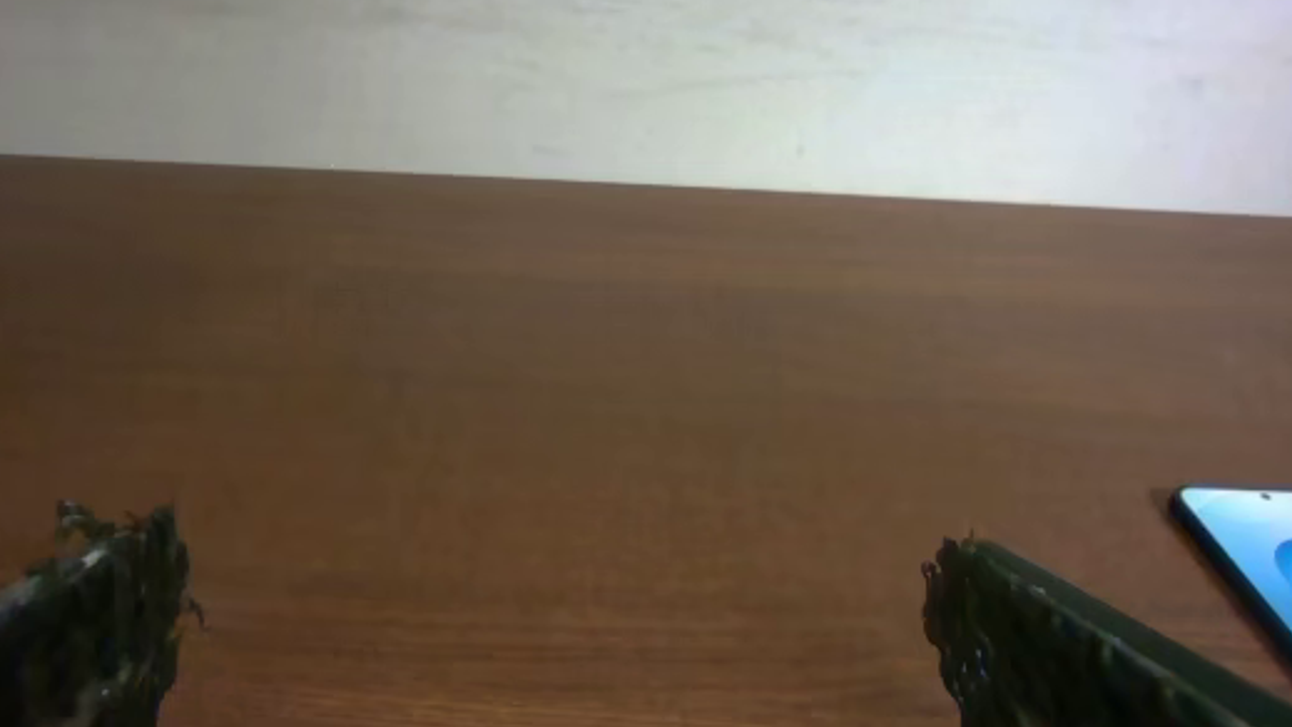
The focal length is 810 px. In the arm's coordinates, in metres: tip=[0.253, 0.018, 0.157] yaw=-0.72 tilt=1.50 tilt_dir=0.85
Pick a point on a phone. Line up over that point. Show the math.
Phone: at (1283, 539)
Going straight down, the gripper lands: below the image
Offset right in the image ≈ 0.286 m
Offset up in the image ≈ 0.164 m
Image right, in the arm's axes = (cos(yaw), sin(yaw)) = (cos(-0.72), sin(-0.72)) = (0.752, -0.659)
Image up, in the arm's axes = (-sin(yaw), cos(yaw)) = (0.659, 0.752)
Move = offset right × image right + offset up × image up = 0.286 × (0.752, -0.659) + 0.164 × (0.659, 0.752) = (0.323, -0.065) m
New position = tip + move = (0.253, 0.018) + (0.323, -0.065) = (0.576, -0.047) m
Length of the move = √(0.323² + (-0.065)²) = 0.329 m
Already lined up (within 0.02 m)? 0.329 ≥ 0.02, so no
